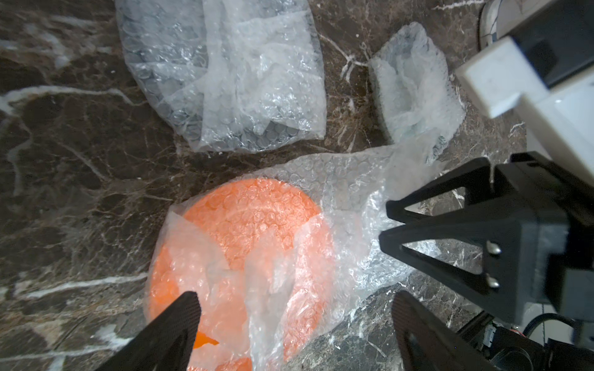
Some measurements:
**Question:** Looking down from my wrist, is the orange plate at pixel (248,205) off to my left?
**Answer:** Yes.

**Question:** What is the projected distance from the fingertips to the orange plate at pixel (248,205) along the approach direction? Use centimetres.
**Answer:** About 6.9cm, forward only.

